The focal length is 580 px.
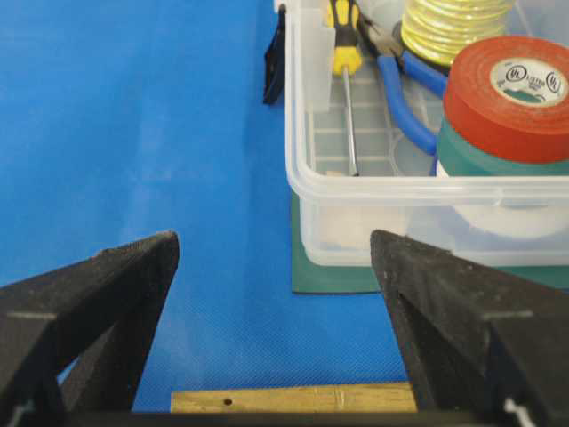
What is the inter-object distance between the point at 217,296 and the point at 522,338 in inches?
9.01

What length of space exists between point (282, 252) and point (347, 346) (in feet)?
0.210

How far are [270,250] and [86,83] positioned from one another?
0.639ft

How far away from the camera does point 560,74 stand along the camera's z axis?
279 mm

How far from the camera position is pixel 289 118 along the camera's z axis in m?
0.265

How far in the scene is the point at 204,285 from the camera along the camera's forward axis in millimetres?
303

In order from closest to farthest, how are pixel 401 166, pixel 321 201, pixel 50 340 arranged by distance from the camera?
pixel 50 340 < pixel 321 201 < pixel 401 166

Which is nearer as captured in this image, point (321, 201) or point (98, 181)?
point (321, 201)

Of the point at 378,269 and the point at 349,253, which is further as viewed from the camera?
the point at 349,253

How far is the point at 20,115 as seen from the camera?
38.8 centimetres

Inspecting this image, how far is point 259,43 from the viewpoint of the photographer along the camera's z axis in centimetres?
42.5

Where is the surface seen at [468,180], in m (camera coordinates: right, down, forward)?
(0.080, -0.018, 0.245)

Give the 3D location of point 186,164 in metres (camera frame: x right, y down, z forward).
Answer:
(-0.058, -0.036, 0.356)

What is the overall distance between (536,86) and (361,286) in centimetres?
13.3

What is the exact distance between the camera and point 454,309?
3.86 inches

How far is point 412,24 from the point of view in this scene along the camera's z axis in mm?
393

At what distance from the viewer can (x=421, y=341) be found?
12.5 centimetres

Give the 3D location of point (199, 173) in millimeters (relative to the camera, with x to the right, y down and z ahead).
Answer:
(-49, -30, 351)

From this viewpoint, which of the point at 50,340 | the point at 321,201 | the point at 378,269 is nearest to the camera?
the point at 50,340

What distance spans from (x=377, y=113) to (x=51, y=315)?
314 millimetres

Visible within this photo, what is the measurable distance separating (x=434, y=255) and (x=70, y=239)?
250mm

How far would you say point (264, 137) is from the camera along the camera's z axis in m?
0.368

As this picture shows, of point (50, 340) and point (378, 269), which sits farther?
point (378, 269)
